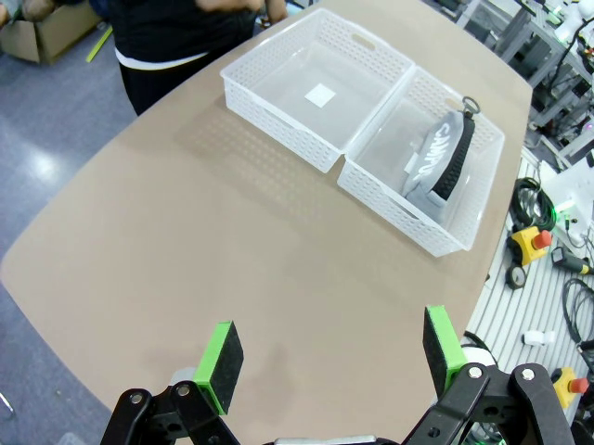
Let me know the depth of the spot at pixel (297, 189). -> Estimated at 480 millimeters.
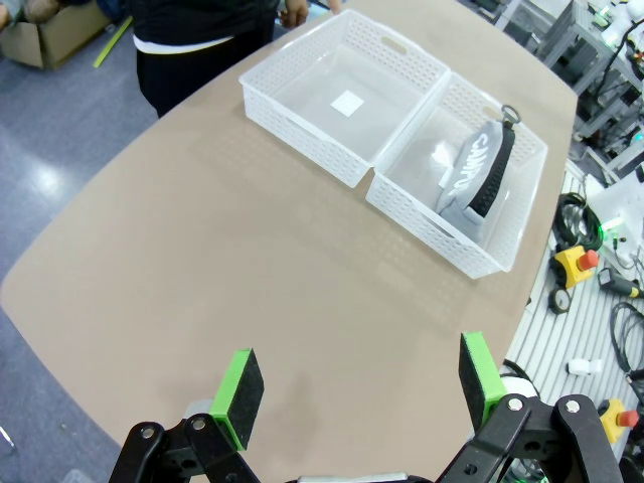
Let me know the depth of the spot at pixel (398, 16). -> Estimated at 708 millimeters.
